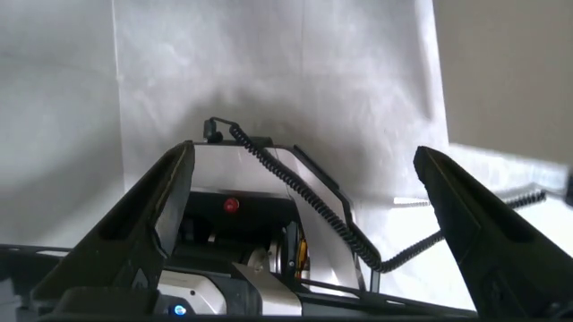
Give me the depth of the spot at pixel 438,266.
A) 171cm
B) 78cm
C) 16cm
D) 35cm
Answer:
B)
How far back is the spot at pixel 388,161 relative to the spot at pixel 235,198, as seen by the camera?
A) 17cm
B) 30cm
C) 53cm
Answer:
A)
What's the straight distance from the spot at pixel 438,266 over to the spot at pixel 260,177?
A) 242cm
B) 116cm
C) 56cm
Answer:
C)
